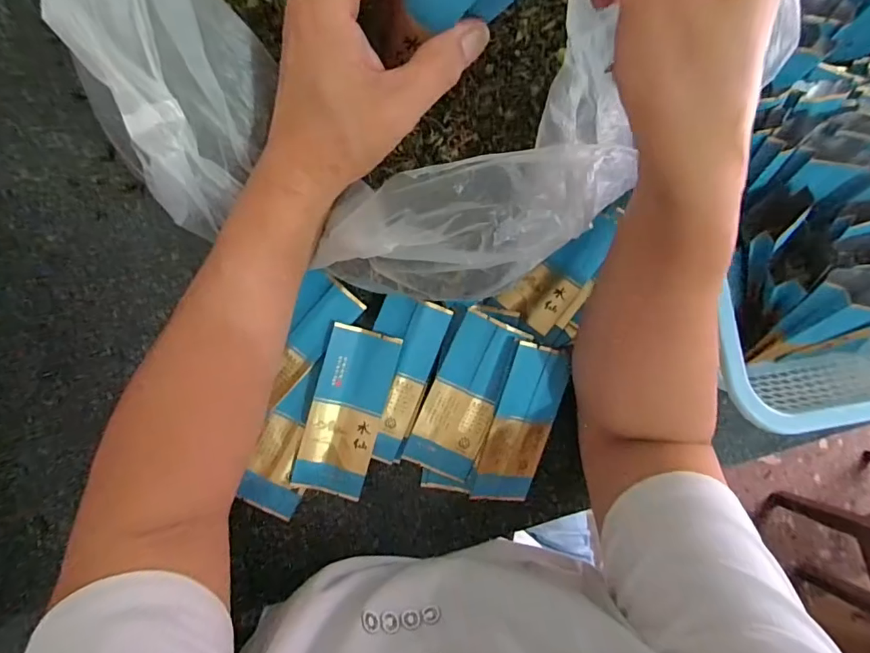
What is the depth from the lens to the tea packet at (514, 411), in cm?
37.4
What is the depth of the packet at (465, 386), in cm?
37.0
